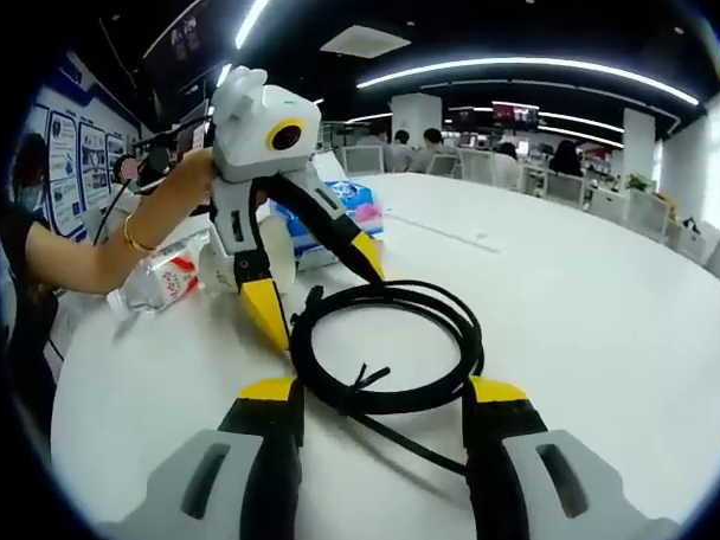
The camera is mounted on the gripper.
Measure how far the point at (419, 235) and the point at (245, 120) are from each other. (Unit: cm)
The distance is about 30.1 centimetres.
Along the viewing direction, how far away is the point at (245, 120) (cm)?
12.7 centimetres, roughly.
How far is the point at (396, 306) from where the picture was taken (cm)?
About 21.6 centimetres from the camera.
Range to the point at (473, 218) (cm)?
That's 45.2 centimetres.
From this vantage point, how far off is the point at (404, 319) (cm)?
Roughly 20.0 centimetres from the viewpoint.
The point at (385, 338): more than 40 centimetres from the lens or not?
no
